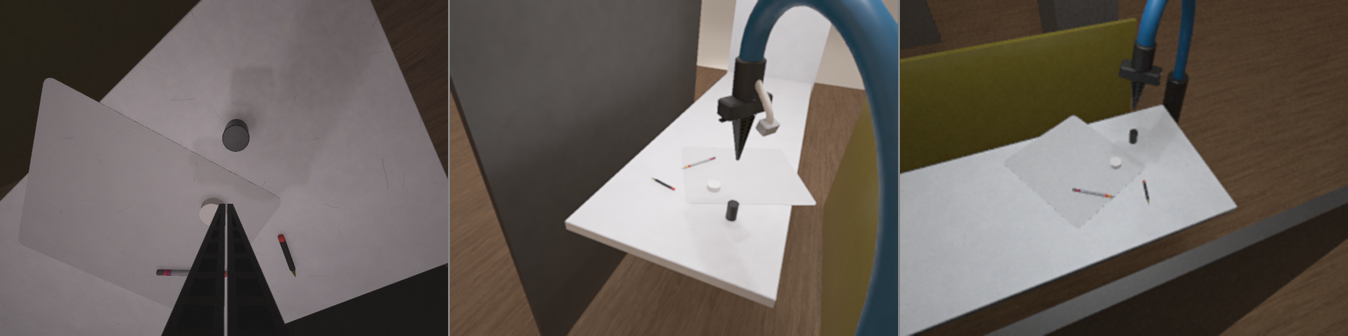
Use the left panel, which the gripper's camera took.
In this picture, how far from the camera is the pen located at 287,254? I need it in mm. 317
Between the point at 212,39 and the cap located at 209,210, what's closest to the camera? point at 212,39
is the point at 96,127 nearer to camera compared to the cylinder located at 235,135 no
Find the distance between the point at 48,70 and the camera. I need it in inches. 24.2
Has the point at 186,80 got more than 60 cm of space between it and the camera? no
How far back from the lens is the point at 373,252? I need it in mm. 317
